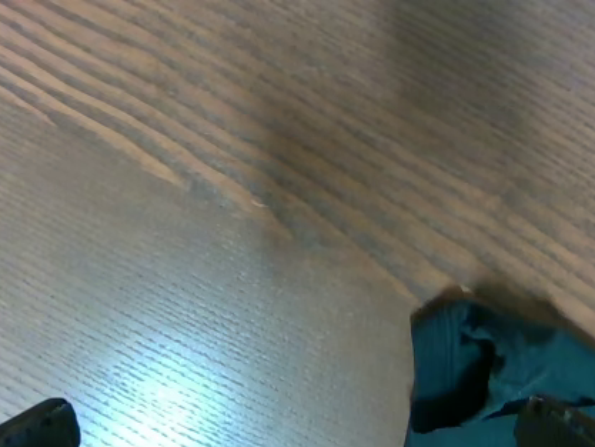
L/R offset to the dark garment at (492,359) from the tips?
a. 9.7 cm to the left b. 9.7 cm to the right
b

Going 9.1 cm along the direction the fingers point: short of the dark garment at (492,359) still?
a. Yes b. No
a

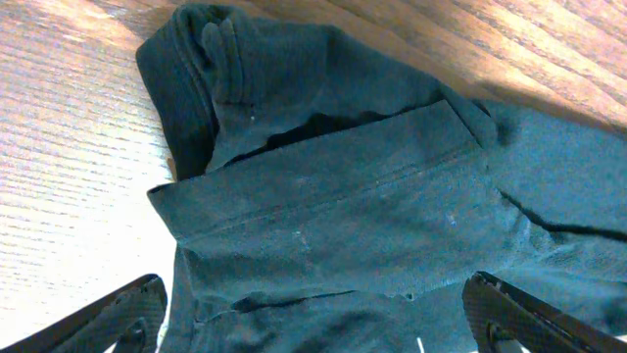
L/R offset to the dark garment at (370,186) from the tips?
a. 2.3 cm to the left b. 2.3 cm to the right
b

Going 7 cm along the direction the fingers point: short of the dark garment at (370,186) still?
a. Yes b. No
b

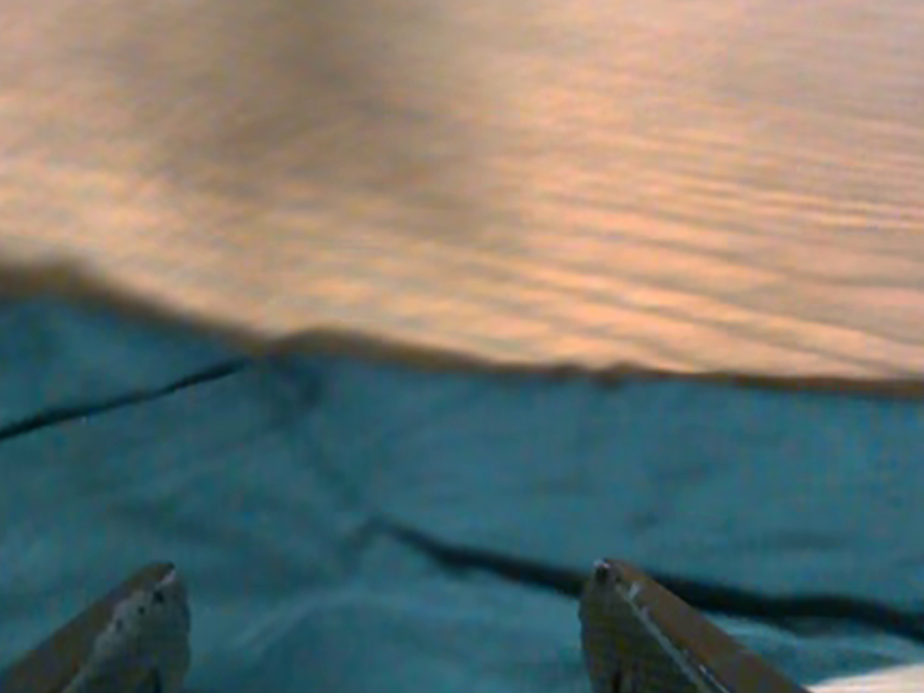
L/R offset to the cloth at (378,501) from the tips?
0.3 cm to the left

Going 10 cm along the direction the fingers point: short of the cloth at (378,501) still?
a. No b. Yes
b

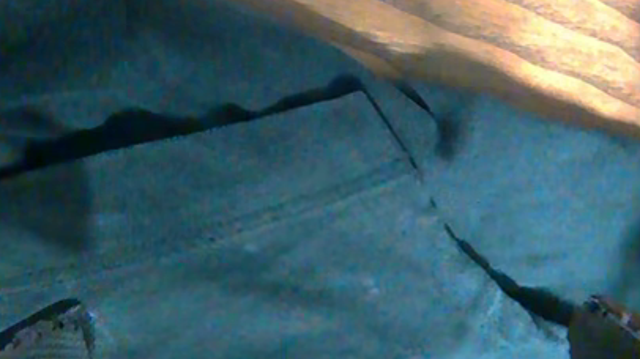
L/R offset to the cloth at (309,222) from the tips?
0.6 cm to the left

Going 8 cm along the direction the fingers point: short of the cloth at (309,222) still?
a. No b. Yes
a

